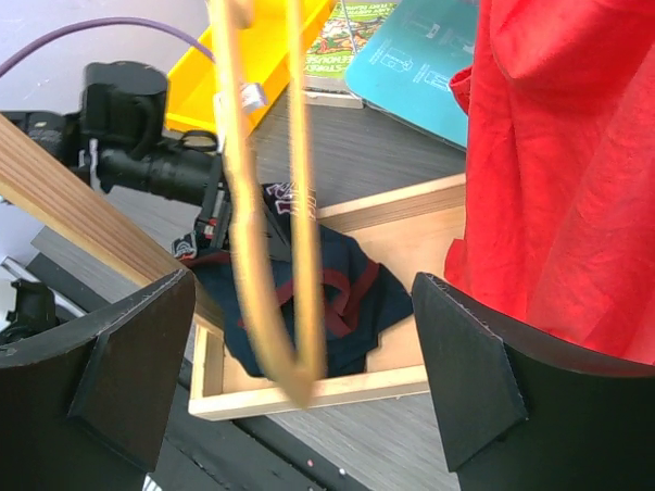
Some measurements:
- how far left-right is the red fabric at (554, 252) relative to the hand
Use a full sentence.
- The lateral move that lines the hand up with the red fabric at (554, 252) is 15.1 cm to the right.
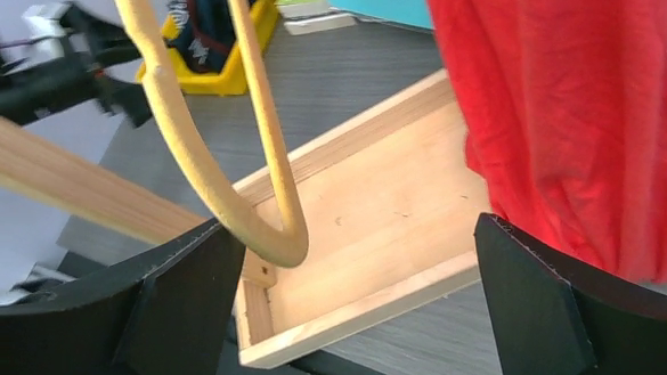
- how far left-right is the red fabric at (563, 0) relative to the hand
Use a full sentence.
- The lateral move that lines the hand up with the red fabric at (563, 0) is 9.4 cm to the right.
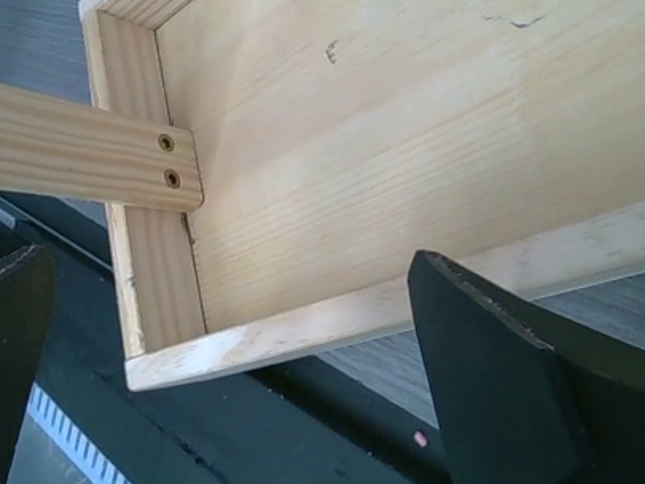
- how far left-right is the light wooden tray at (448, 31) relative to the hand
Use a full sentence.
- The lateral move that lines the hand up with the light wooden tray at (448, 31) is 9.2 cm to the right.
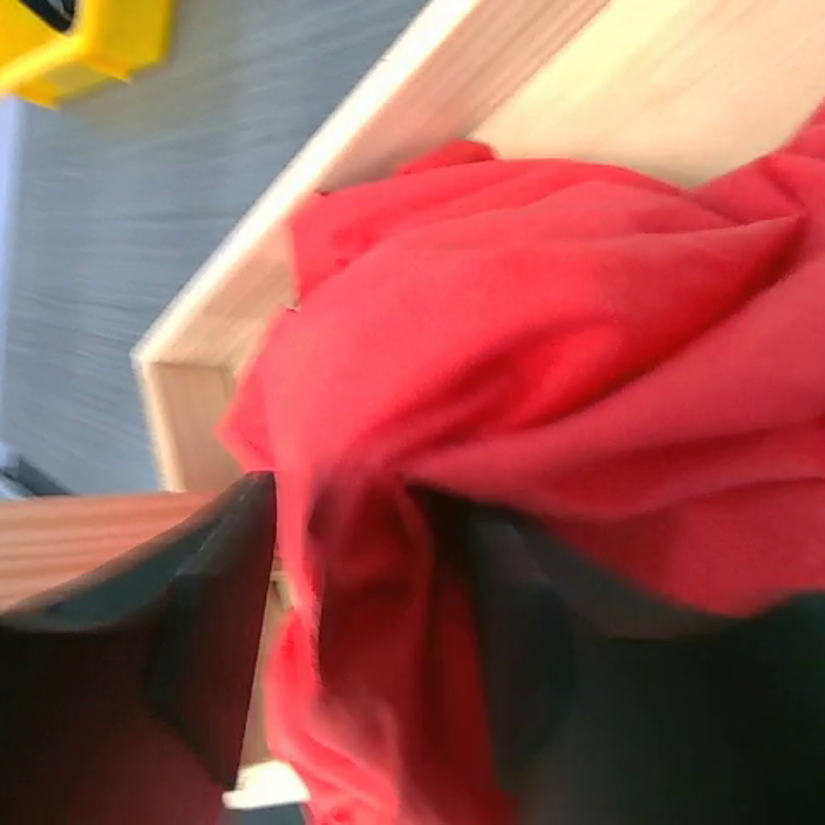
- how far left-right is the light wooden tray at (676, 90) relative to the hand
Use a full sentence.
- The lateral move that lines the hand up with the light wooden tray at (676, 90) is 9.9 cm to the right.
